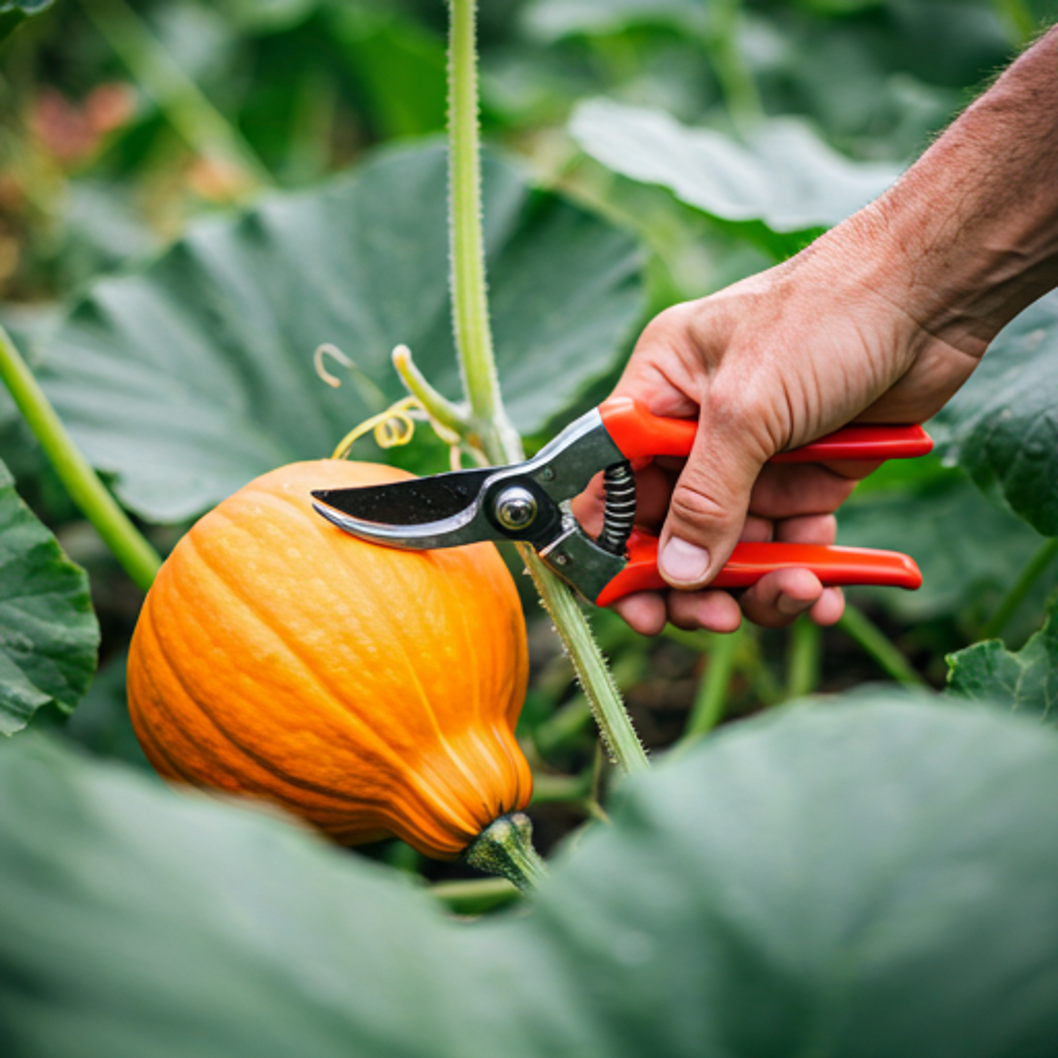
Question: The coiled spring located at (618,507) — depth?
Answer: 485 mm from the camera.

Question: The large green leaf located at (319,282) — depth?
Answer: 659 mm from the camera.

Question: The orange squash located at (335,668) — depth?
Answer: 448 mm from the camera.

